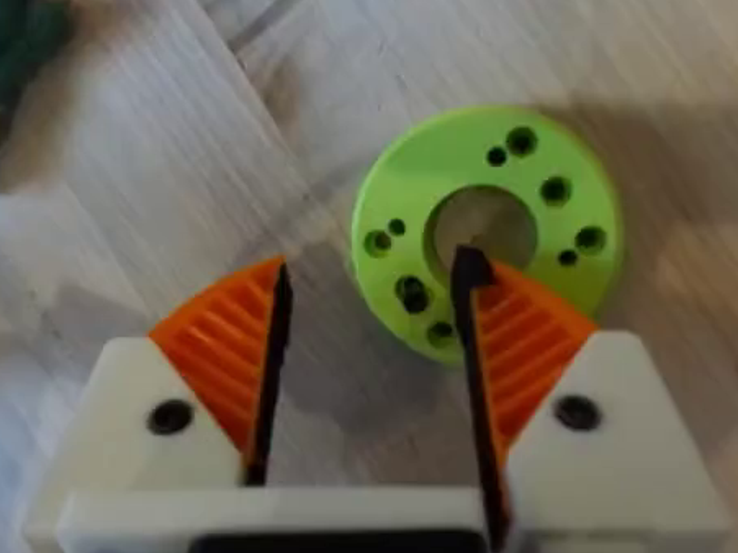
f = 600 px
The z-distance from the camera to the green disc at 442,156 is 206 millimeters.
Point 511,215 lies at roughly 218 millimeters from the camera.
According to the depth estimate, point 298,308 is 243 millimeters from the camera.
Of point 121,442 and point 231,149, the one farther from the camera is point 231,149.
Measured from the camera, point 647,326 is 216 millimeters away.
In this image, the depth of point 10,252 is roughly 269 millimeters.
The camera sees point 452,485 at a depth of 236 millimeters.
